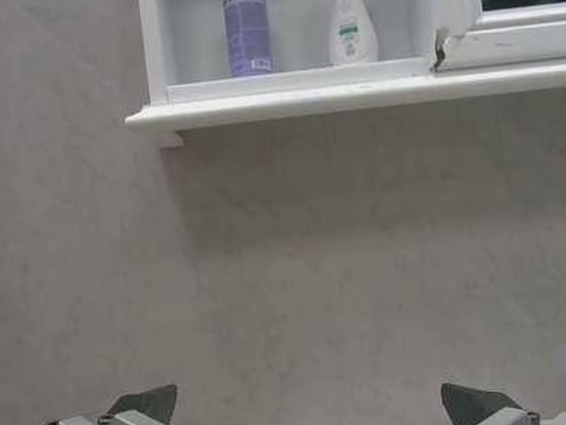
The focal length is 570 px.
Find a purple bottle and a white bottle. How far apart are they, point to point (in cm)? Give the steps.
Purple bottle: at (244, 0), depth ~ 56.4 cm
White bottle: at (354, 41), depth ~ 56.3 cm
Gap across the image ~ 11.6 cm
Depth gap = 56.4 - 56.3 = 0.1 cm
Distance = sqrt(gap across the image**2 + depth gap**2) = sqrt(11.6**2 + 0.1**2) = 11.6 cm
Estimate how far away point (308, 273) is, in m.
0.662
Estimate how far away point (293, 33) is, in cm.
64.3
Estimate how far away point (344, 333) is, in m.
0.665
